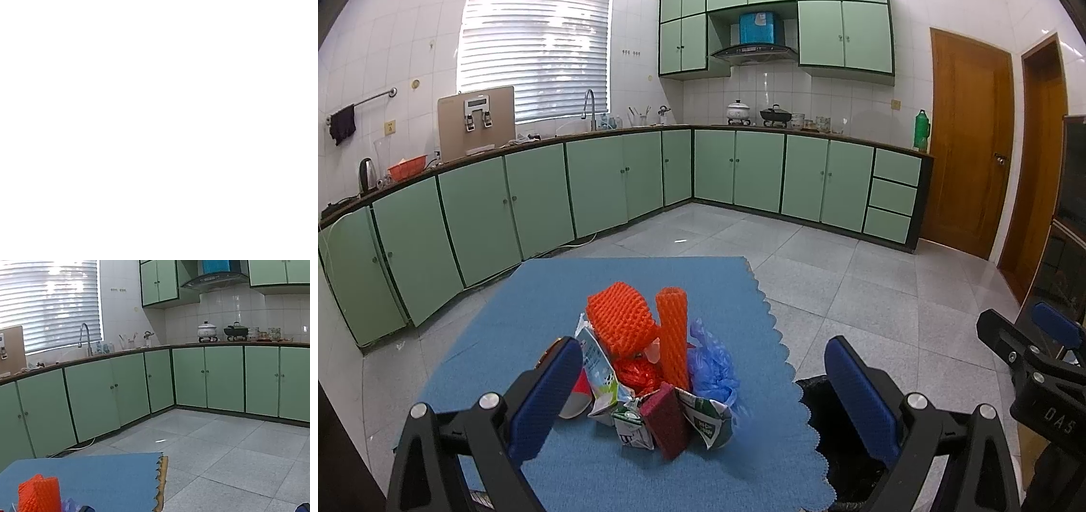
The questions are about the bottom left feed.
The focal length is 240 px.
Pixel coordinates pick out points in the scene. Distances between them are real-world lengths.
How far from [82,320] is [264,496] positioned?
7.883 ft

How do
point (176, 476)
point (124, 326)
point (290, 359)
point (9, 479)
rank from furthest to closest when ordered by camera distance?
point (124, 326), point (290, 359), point (176, 476), point (9, 479)

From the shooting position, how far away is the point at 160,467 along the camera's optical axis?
1.868 ft

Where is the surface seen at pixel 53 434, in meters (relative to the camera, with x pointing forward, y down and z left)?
(1.857, 0.358, 0.843)

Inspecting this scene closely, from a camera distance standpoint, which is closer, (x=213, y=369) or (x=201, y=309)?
(x=213, y=369)

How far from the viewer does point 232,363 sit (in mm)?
2288

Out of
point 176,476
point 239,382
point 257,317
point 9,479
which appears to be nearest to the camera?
point 9,479

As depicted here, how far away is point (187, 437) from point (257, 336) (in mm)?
1185

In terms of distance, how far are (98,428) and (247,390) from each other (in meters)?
1.44

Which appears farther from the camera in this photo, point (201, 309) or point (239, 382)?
point (201, 309)

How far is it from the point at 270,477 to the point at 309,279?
173.0 centimetres

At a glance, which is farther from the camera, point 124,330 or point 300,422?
point 124,330

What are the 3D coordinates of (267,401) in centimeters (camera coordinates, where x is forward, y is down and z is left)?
(208.3, 12.2, -103.6)

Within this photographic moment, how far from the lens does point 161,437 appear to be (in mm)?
2077

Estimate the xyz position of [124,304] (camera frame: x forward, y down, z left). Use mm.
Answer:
(2950, -1031, 409)

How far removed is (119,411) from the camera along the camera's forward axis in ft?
7.63

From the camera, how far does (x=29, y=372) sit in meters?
1.71

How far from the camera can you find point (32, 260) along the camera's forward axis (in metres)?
2.06

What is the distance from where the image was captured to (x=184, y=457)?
5.451 feet

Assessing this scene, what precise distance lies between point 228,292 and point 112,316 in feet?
4.59

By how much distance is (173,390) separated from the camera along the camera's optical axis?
112.85 inches

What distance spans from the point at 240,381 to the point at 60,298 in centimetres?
205.0

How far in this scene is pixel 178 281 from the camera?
2.72 m
